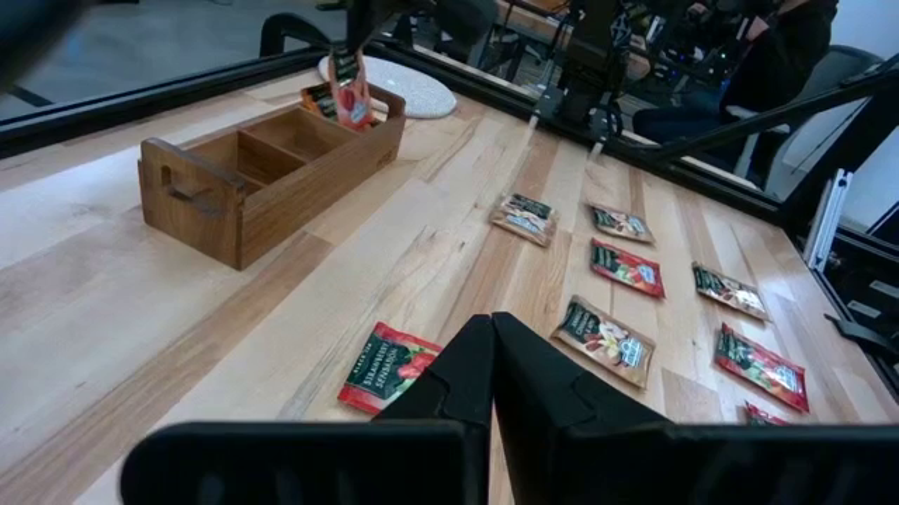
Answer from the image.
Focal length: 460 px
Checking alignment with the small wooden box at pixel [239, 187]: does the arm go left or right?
left
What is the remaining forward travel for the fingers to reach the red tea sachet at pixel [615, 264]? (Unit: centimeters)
32.1 cm
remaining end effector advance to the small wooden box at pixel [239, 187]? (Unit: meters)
0.166 m
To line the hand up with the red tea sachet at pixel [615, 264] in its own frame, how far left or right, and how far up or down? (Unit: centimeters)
right by 14.9 cm, then down by 10.4 cm
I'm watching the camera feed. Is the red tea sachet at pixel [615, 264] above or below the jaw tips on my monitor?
above
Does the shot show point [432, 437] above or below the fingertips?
below
